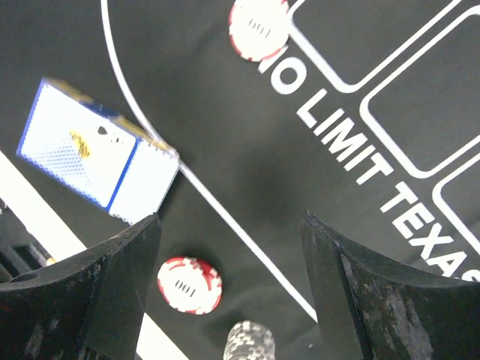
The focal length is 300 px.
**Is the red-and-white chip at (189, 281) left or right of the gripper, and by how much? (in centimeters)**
3.6 cm to the left.

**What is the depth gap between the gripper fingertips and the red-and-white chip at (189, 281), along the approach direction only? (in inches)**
0.3 in.

